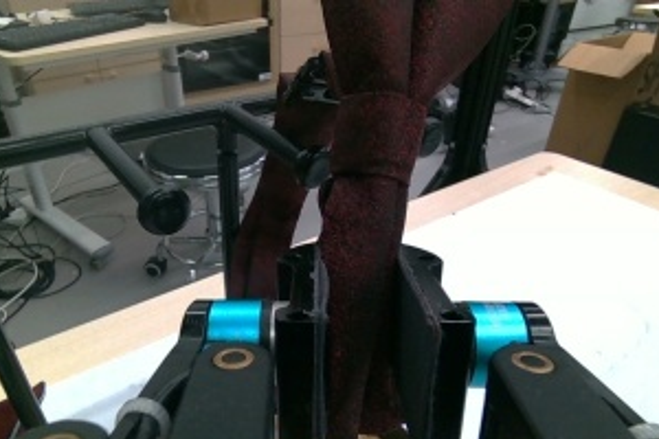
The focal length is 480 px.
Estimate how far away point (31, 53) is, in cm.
105.7
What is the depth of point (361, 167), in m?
0.076
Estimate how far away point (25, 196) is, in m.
1.751
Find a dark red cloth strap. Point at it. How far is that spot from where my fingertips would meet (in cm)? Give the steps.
Where the fingertips would meet: at (350, 294), depth ≈ 11.4 cm
Dark red cloth strap: at (378, 121), depth ≈ 7.4 cm
Ahead = object depth - fingertip depth = 7.4 - 11.4 = -4.0 cm
Right of the fingertips ≈ 0.1 cm
Down from the fingertips ≈ -2.9 cm
Straight-line distance = √(ahead² + right² + down²) = √((-4.0)² + 0.1² + (-2.9)²) = 4.9 cm
